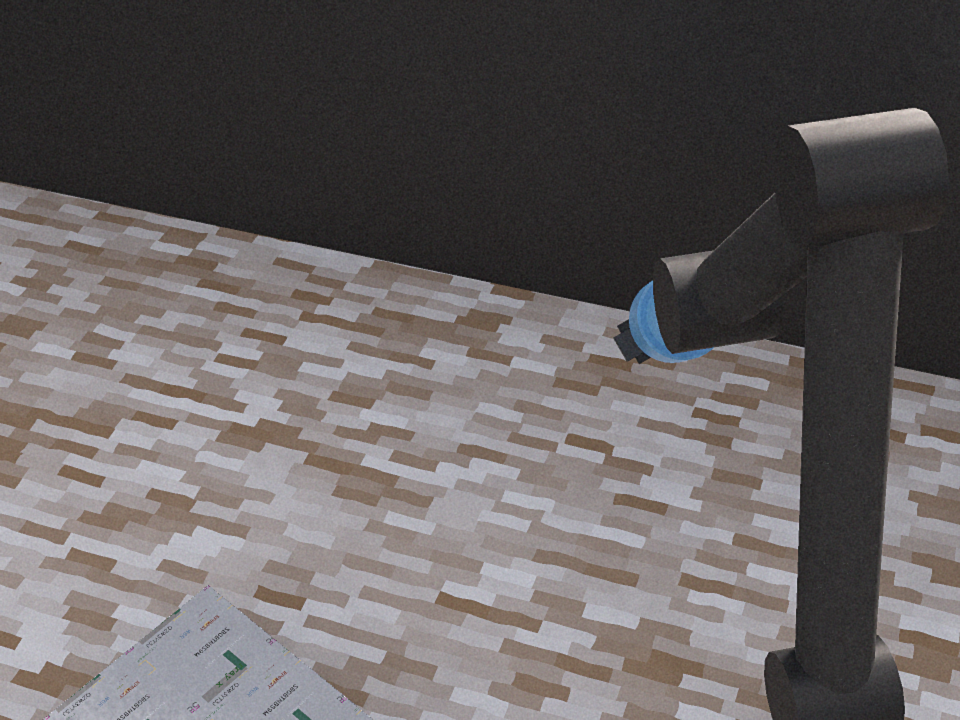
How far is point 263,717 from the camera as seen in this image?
3.007ft

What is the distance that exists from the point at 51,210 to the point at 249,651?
0.635m

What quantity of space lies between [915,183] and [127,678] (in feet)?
2.017

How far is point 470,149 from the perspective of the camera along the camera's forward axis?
1.202 m

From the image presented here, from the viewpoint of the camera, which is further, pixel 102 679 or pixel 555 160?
pixel 555 160

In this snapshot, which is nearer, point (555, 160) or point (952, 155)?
point (952, 155)

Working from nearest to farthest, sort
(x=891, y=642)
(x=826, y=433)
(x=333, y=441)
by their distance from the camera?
(x=826, y=433) → (x=891, y=642) → (x=333, y=441)

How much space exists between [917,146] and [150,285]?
0.860 metres

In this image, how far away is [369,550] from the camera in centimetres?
108.3

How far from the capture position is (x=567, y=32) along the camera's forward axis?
3.570 ft

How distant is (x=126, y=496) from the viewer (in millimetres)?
1131

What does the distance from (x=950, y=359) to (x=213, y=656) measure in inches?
25.99

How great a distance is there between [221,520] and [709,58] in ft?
1.730

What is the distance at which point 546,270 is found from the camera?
4.162 ft

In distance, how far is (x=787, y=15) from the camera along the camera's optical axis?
1015 millimetres

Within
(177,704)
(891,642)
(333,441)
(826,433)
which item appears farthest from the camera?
(333,441)

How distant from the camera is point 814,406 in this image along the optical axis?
2.285 feet

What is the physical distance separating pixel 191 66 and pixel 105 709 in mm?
591

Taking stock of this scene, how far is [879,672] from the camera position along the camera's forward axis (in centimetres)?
77.8

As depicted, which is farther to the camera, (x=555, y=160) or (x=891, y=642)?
(x=555, y=160)

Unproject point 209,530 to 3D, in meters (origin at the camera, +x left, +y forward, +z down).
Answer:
(0.215, 1.102, 0.136)

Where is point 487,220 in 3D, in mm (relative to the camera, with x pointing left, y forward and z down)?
(-7, 1251, -126)

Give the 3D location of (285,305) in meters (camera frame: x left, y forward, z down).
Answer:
(0.181, 1.290, -0.051)
